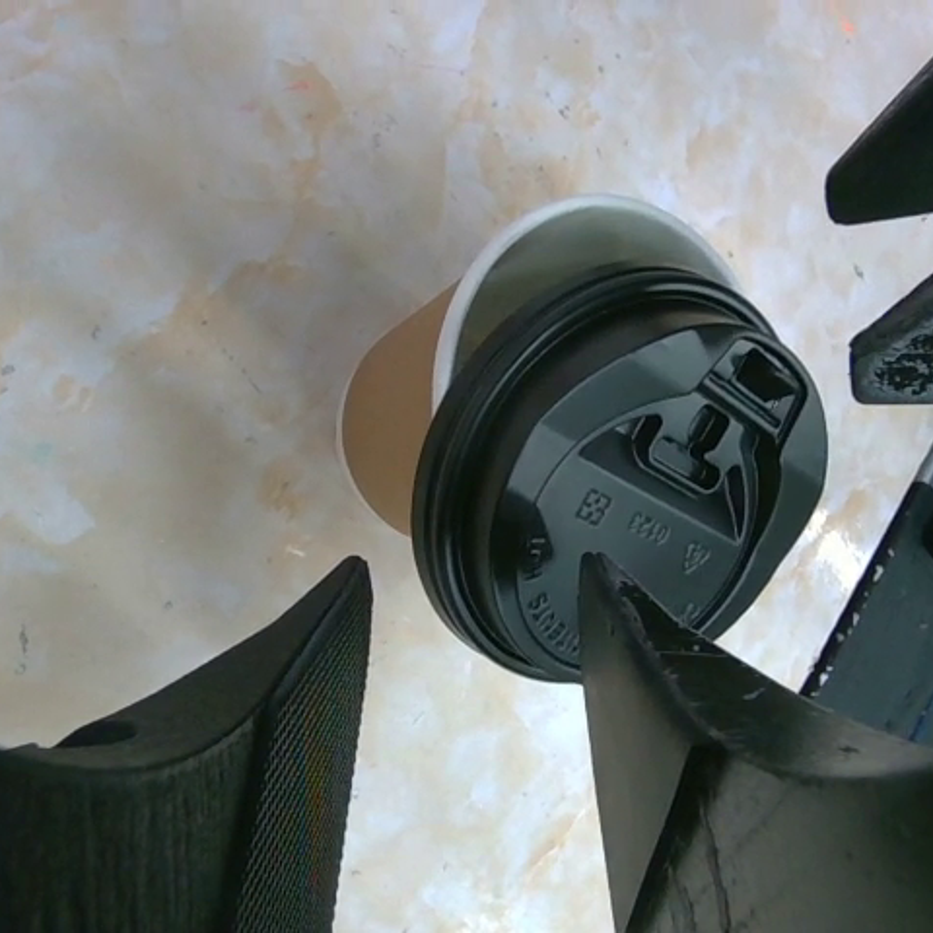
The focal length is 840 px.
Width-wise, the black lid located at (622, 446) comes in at 8.2 centimeters.
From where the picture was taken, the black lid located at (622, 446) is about 15.0 centimeters away.
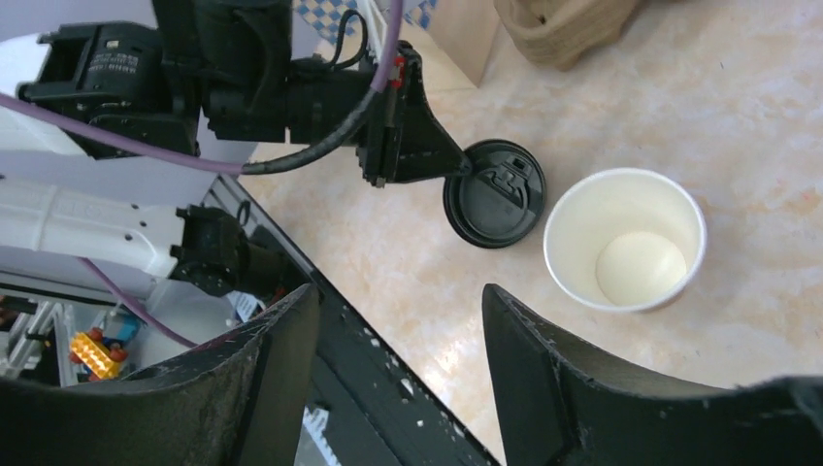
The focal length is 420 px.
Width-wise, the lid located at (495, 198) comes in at 7.3 centimeters.
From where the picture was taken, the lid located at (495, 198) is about 36.8 centimeters away.
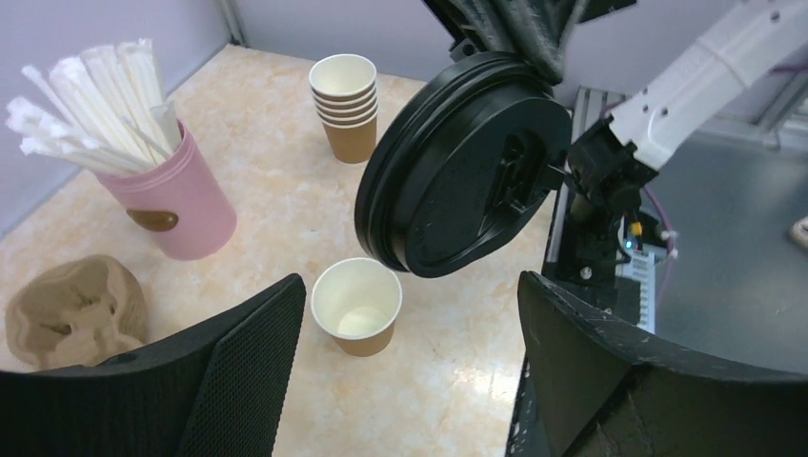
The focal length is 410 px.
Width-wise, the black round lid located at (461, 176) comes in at 8.0 centimeters.
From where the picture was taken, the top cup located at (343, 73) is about 54.9 centimeters away.
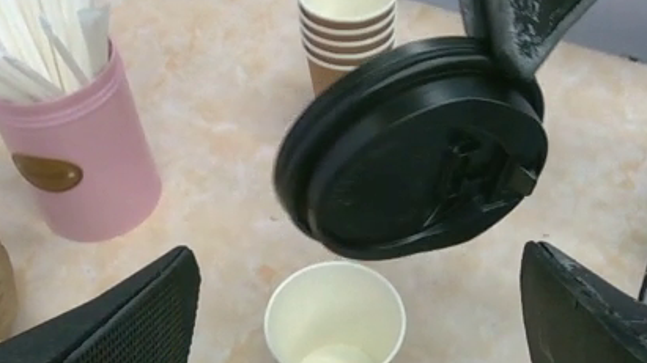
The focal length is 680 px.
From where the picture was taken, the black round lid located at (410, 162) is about 19.7 centimeters away.
